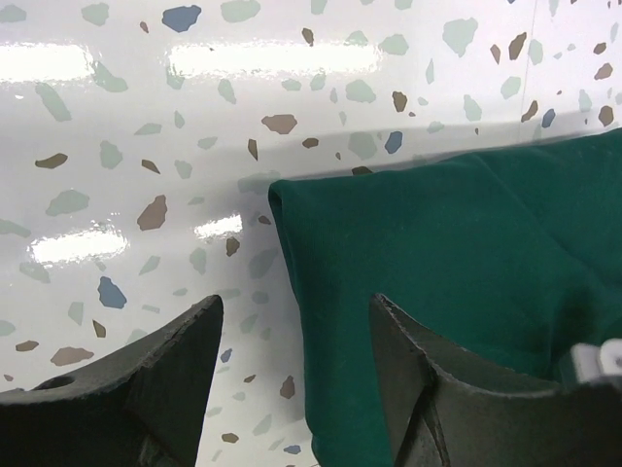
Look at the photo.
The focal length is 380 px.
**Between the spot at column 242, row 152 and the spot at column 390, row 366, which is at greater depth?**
the spot at column 242, row 152

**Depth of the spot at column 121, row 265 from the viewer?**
21.3 centimeters

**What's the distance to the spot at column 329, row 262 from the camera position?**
21.8 centimeters

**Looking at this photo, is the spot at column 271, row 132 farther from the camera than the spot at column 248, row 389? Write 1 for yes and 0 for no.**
0

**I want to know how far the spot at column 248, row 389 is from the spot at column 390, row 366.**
18.9 centimeters

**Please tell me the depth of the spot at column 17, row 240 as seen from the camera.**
19.0 centimeters

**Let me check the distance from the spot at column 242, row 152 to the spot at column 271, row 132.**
2.1 centimeters

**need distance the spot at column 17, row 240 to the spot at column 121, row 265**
5.0 centimeters

